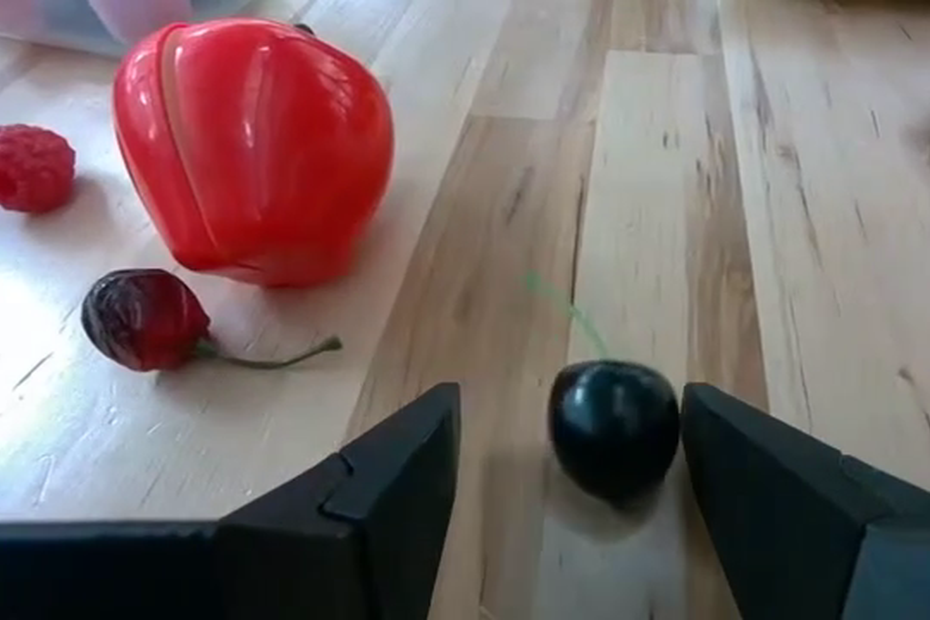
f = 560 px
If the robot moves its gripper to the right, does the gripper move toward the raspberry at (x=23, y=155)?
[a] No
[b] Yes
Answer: a
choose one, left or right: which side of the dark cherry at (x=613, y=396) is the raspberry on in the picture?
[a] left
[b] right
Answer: a
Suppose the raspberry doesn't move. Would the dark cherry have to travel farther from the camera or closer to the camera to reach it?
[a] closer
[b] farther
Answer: b
